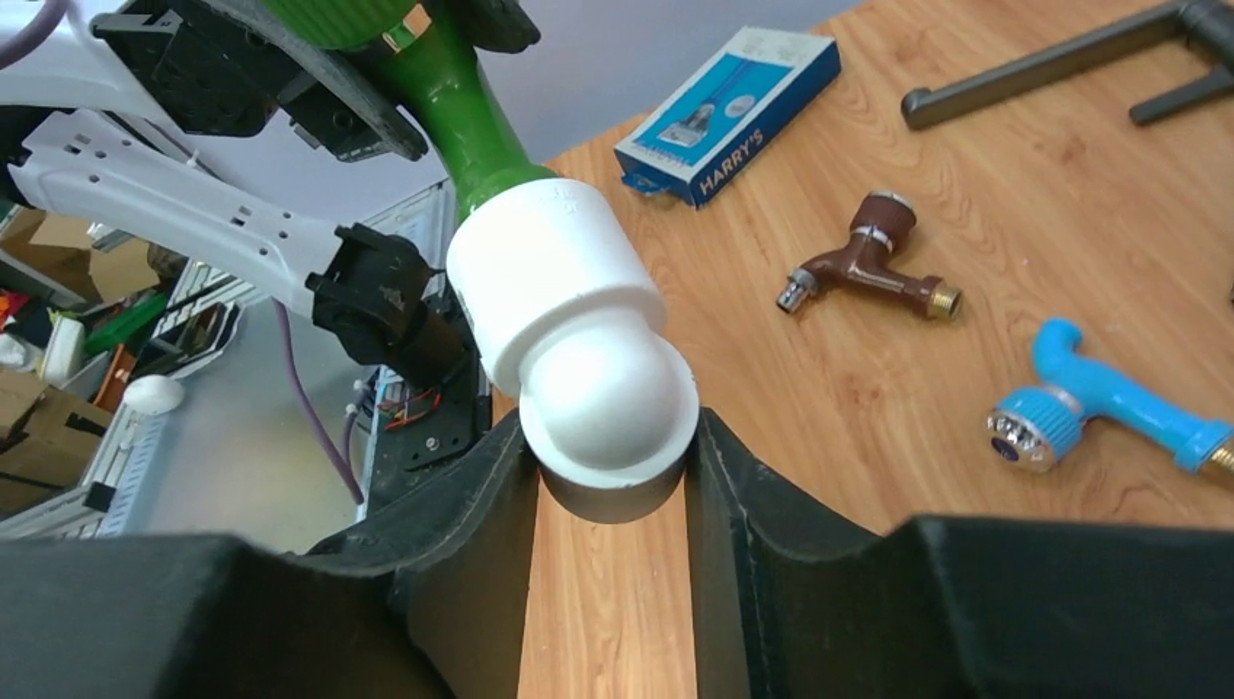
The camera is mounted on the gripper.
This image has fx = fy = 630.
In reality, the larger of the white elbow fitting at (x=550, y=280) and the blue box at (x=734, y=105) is the blue box.
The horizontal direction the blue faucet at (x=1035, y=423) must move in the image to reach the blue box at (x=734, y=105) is left.
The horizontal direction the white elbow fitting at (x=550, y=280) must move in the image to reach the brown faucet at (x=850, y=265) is right.
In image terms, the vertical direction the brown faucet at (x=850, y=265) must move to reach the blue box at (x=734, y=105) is up.
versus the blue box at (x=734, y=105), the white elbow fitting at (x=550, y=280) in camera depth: closer
